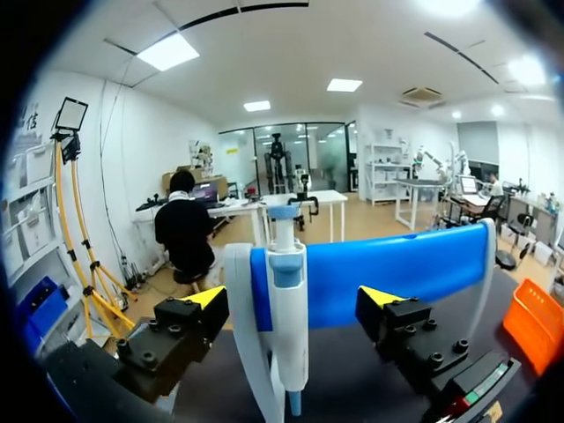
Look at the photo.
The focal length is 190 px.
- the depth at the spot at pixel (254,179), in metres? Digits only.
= 5.61
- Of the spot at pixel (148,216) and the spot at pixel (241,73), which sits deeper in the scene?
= spot at pixel (241,73)
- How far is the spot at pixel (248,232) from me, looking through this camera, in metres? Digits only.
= 3.11
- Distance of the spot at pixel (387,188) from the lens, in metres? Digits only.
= 4.08
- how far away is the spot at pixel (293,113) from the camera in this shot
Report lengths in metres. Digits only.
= 4.81
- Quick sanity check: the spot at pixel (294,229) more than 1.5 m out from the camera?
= yep
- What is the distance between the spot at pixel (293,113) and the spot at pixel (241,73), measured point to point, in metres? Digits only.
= 2.86
